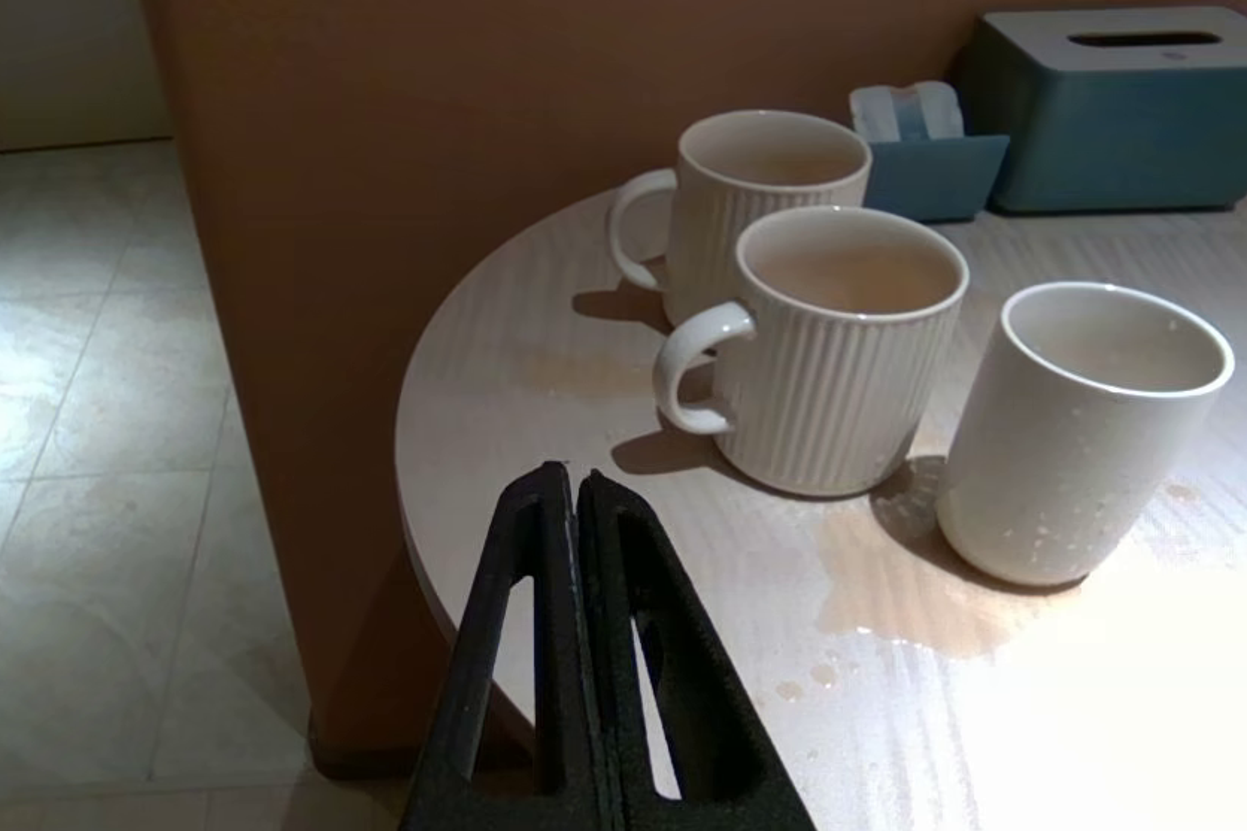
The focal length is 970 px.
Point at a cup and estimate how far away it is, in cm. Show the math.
Location: (1038, 414)
Opposite edges: (1022, 583), (1136, 291)
Apparent size = sqrt((1136 - 1022)**2 + (583 - 291)**2) = 313 px
Physical size ~ 12.0 cm
Distance = focal length * physical size / apparent size = 970 * 12.0 / 313 = 37.2 cm
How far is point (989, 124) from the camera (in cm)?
62.4
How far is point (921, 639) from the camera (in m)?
0.379
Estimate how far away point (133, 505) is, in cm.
156.9
